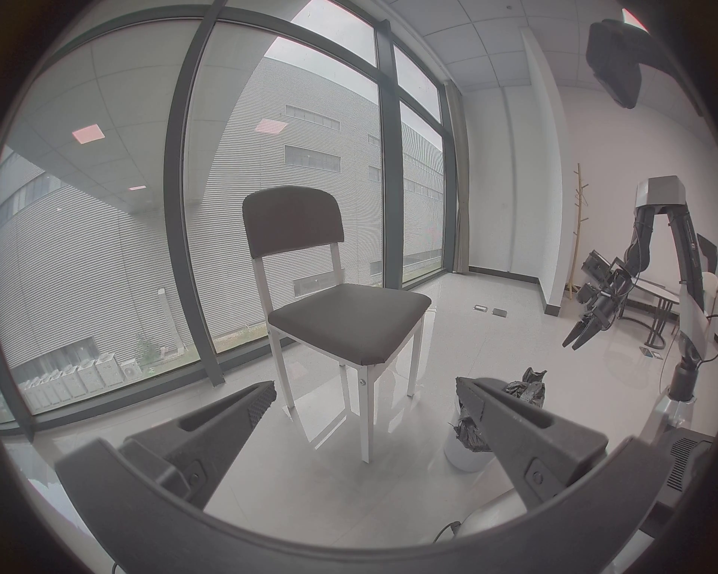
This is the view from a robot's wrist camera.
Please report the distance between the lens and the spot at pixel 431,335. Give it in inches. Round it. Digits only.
47
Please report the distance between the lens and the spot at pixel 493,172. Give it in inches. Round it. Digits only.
86
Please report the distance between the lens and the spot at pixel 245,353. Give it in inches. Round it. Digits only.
35
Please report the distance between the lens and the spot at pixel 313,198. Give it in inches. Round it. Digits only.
25
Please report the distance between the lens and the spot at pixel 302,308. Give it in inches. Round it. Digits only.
21
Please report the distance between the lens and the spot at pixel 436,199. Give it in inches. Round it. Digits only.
91
